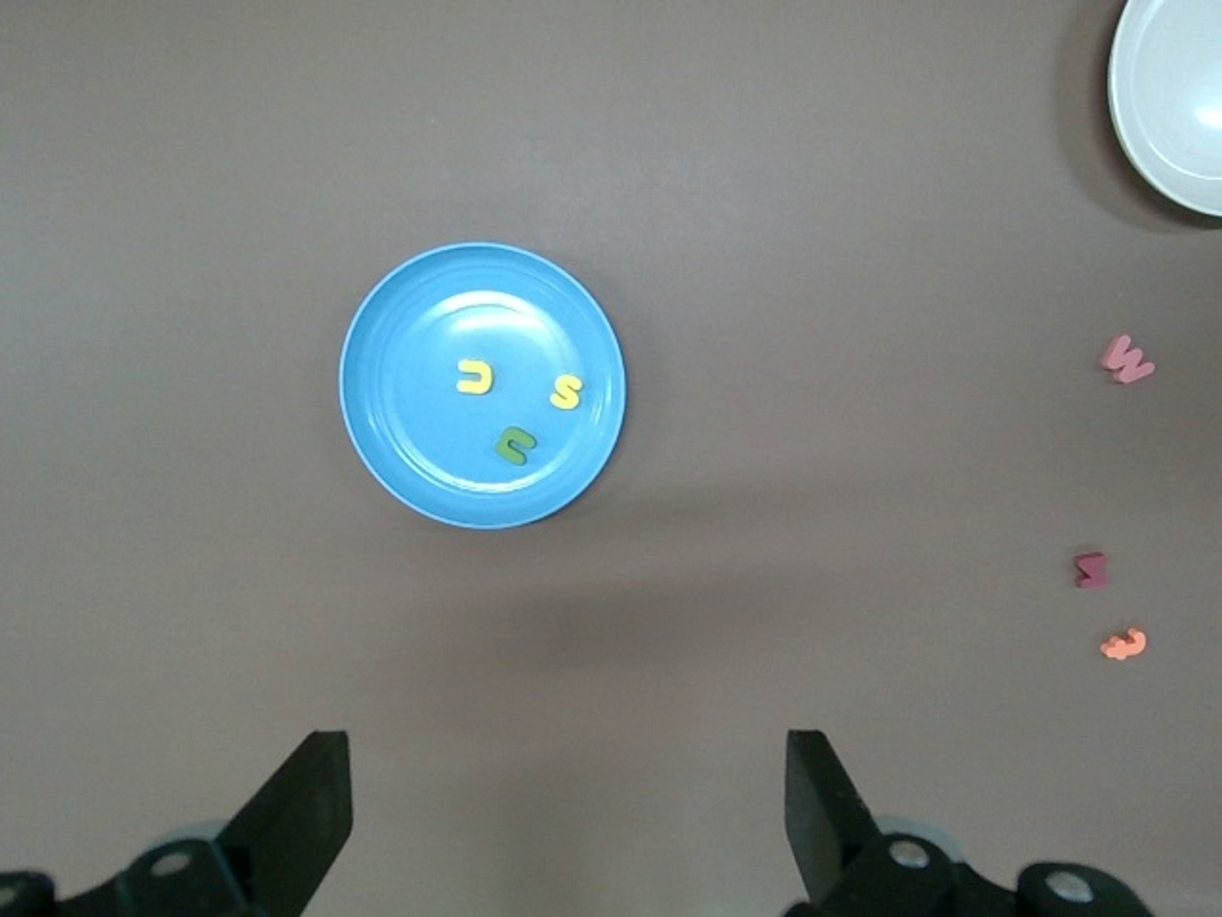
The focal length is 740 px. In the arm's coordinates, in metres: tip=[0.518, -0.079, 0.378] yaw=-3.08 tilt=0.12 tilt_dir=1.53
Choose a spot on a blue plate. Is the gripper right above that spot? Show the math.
Blue plate: pixel (482, 367)
Going straight down, the gripper lands at: (608, 450)
Error right in the picture ≈ -0.089 m
Error up in the picture ≈ 0.059 m
Picture right, in the arm's axes = (cos(yaw), sin(yaw)) = (cos(-3.08), sin(-3.08)) = (-0.998, -0.062)
Picture up, in the arm's axes = (-sin(yaw), cos(yaw)) = (0.062, -0.998)
Move = error right × picture right + error up × picture up = -0.089 × (-0.998, -0.062) + 0.059 × (0.062, -0.998) = (0.092, -0.053) m
Goal = tip + move = (0.518, -0.079) + (0.092, -0.053) = (0.610, -0.132) m
Distance to move = √(0.092² + (-0.053)²) = 0.106 m
Lined up (within 0.02 m)? 0.106 ≥ 0.02, so no
